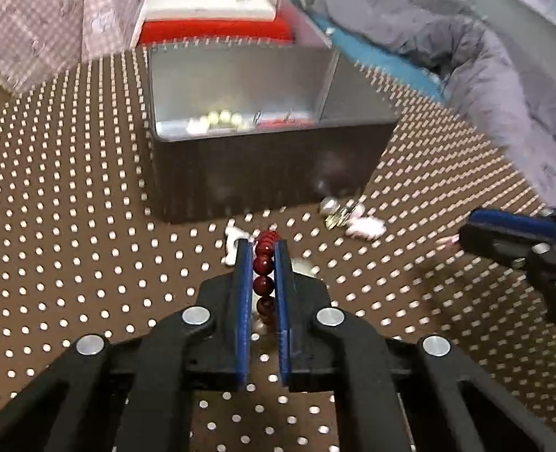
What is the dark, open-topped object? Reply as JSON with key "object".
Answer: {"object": "box"}
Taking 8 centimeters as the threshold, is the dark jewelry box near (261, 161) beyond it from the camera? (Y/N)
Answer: Y
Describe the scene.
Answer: A black gripper reaches over a dark brown surface covered in pale polka dots, with a strand of dark red beads between its fingers. Beyond it sits an open dark box, with a few small trinkets lying in front. Grey fabric and some blurry red, white and blue items are in the background.
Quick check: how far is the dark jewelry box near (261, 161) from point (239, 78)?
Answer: 9.2 centimeters
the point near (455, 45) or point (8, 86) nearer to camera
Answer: Point (8, 86)
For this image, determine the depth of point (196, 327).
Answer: 7.9 centimeters
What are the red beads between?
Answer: The gripper's two fingers
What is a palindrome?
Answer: A palindrome is a word or phrase that reads the same forwards and backwards.
